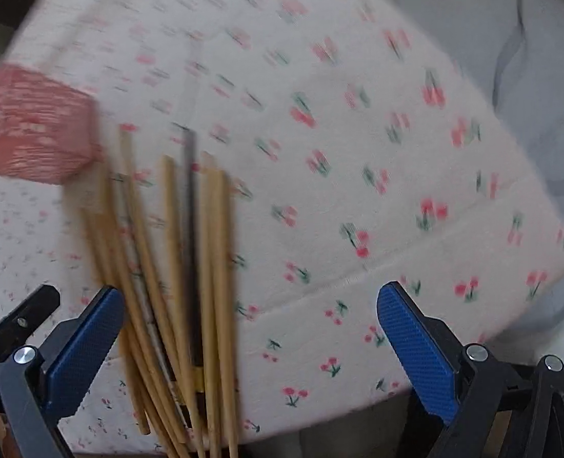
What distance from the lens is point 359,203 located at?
16.2cm

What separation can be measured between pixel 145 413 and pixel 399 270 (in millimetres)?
221

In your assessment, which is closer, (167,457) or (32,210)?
(167,457)

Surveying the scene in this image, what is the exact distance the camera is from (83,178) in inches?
9.49

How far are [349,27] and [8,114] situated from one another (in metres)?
0.24

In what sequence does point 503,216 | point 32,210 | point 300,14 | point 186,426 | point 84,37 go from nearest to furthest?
1. point 503,216
2. point 300,14
3. point 186,426
4. point 84,37
5. point 32,210

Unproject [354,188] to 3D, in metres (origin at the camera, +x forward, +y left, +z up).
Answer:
(0.163, -0.038, 0.021)

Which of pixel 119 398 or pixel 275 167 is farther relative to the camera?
pixel 119 398

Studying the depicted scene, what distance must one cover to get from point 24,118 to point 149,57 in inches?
4.51

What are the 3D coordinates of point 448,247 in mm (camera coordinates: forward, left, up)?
(145, -85, -11)

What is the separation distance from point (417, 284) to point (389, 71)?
11.5 cm

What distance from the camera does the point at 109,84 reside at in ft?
0.76

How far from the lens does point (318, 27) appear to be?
0.549 feet

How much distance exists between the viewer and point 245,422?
18.5 centimetres

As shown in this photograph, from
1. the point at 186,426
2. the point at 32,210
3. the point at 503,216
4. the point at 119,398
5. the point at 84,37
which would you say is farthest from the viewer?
the point at 32,210

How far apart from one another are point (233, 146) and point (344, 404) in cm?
17.1

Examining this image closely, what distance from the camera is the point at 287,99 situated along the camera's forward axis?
0.17 metres

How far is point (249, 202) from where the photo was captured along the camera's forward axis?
0.603 feet

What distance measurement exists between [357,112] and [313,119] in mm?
26

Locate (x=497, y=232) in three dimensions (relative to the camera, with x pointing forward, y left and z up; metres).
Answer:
(0.136, -0.111, -0.005)

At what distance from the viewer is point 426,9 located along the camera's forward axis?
1.219 ft

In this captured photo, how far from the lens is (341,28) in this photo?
0.16 m

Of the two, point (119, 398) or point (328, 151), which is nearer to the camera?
point (328, 151)
